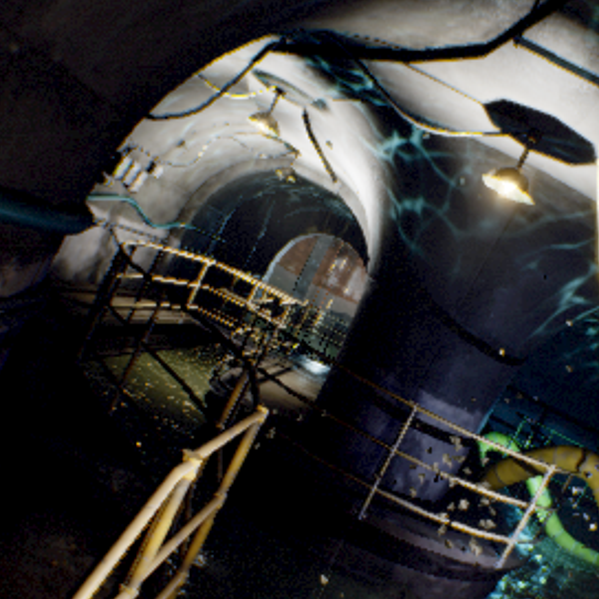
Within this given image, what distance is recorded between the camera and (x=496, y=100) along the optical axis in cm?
541

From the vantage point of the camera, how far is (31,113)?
10.4 feet

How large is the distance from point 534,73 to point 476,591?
6096 mm

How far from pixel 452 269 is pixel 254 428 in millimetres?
5069

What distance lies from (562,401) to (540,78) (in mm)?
13057

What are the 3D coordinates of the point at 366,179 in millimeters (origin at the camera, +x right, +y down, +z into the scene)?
(908, -1459, 9123)

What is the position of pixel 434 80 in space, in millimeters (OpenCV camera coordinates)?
(1112, -1698, 5745)

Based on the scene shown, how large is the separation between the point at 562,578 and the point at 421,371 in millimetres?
5661

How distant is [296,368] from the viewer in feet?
48.5

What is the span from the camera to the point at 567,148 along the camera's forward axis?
219 inches

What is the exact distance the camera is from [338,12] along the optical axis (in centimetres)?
451

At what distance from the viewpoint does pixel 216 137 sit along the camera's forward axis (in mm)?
13347

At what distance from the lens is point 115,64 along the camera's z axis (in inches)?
135

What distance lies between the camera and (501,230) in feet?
24.9

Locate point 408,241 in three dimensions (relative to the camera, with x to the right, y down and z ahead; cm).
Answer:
(135, -65, 848)

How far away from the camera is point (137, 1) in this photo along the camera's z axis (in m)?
3.17
